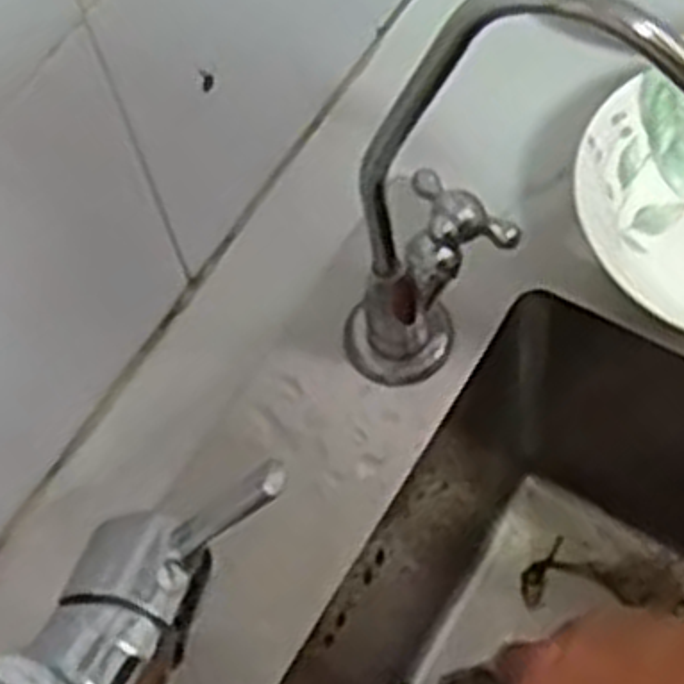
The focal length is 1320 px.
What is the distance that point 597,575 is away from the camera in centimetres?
68.3

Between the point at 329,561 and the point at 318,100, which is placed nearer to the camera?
the point at 329,561

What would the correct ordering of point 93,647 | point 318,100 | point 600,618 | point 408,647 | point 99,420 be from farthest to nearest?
point 408,647 → point 318,100 → point 99,420 → point 600,618 → point 93,647

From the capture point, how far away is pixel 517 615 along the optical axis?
0.678m

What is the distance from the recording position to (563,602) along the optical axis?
681mm

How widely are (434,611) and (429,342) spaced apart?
191 mm

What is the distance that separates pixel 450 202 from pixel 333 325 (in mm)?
77

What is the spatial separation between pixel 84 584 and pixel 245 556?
8.6cm

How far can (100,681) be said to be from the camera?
1.312ft

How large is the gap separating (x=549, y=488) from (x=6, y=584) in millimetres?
312

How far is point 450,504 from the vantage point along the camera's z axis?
2.230ft

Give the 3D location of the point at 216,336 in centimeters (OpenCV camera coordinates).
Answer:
(-5.0, -0.2, 53.8)

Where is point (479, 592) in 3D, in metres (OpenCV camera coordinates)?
(0.070, 0.127, 0.676)

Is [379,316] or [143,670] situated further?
[379,316]

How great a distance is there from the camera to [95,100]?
16.91 inches

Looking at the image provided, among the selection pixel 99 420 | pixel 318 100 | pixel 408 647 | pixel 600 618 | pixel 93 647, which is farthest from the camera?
pixel 408 647

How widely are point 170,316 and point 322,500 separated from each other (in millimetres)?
103

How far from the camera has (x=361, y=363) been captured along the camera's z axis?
1.747 ft

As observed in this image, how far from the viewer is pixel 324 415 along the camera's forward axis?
519mm

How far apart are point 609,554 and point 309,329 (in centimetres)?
24.0

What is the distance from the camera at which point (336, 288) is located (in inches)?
21.52

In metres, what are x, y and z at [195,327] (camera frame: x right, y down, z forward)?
(-0.059, -0.006, 0.541)

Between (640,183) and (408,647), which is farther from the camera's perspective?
(408,647)
